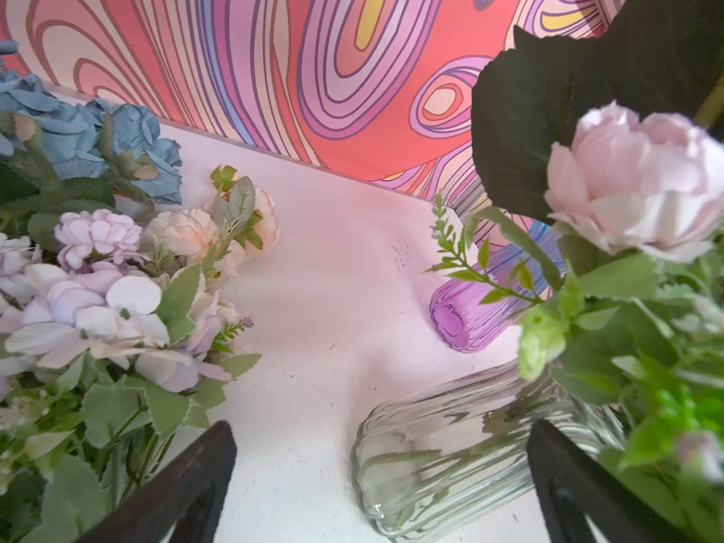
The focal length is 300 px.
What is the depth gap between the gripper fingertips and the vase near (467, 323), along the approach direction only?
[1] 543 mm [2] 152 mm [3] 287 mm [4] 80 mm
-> 3
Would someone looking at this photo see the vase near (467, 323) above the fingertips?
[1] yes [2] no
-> 1
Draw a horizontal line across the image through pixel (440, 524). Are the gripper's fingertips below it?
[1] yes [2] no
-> 2
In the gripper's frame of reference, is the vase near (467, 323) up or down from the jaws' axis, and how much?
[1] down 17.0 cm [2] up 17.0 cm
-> 1
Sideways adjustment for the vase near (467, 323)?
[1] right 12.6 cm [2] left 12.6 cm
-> 1
